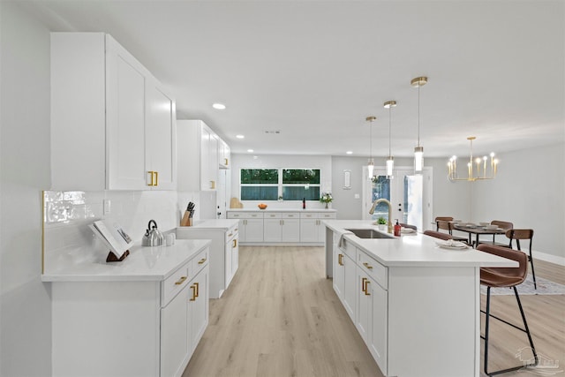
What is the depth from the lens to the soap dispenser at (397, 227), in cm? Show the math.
Opposite edges: (397, 219), (397, 236)
Real span across the line of sight ≈ 18.2 cm
Apparent span = 236 - 219 = 17 px
Focal length ≈ 260 px
Distance = focal length × real span / apparent span = 260 × 18.2 / 17 = 278.4 cm
